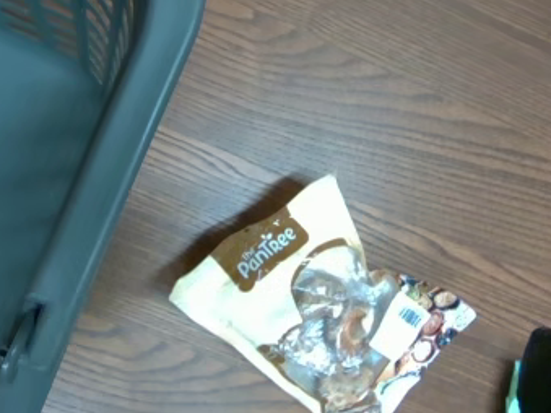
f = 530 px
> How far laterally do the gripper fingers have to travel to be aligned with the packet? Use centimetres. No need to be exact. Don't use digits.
eight centimetres right
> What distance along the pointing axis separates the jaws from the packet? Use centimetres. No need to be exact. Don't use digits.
twenty-five centimetres
